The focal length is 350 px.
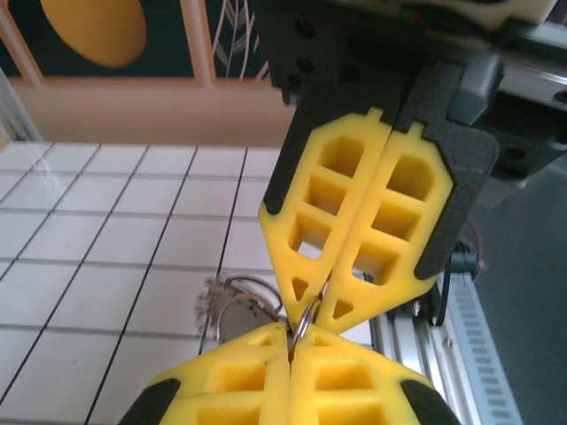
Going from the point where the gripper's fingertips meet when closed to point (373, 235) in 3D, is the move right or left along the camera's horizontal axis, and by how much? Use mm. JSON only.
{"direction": "right", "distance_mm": 23}

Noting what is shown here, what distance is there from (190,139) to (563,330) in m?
0.700

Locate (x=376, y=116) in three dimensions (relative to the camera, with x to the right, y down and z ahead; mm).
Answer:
(26, -26, 94)

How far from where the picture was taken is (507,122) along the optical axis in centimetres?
11.1

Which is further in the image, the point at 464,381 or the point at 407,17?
the point at 464,381

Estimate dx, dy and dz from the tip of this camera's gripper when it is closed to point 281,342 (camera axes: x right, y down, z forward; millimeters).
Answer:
(-2, -5, -15)

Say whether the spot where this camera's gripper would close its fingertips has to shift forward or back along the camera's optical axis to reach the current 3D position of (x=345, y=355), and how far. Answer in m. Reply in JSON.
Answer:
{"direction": "back", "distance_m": 0.021}

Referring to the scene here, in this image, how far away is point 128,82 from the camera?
27.00 inches

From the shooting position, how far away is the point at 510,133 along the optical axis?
110 millimetres

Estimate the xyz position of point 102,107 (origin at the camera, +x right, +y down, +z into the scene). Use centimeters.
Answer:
(-37.4, -22.3, 72.5)

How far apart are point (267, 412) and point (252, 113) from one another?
2.287 feet

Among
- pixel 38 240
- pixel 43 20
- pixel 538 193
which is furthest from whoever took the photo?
pixel 43 20

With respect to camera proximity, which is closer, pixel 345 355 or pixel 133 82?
pixel 345 355

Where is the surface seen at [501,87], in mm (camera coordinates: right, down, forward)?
(65, -38, 102)

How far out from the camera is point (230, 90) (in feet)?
2.238

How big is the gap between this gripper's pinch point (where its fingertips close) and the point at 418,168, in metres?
0.058

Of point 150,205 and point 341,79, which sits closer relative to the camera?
point 341,79

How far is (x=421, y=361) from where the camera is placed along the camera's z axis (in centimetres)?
39.1

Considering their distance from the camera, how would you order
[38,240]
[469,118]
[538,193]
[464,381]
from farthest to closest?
[538,193] > [38,240] > [464,381] > [469,118]

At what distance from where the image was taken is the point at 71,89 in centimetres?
70.5

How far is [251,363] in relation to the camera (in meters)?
0.072

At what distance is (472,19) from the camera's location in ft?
0.314

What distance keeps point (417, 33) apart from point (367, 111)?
24 mm

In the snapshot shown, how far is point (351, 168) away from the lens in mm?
105

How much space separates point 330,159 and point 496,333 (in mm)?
422

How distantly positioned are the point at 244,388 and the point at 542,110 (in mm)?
117

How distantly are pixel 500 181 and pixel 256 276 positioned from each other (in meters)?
0.381
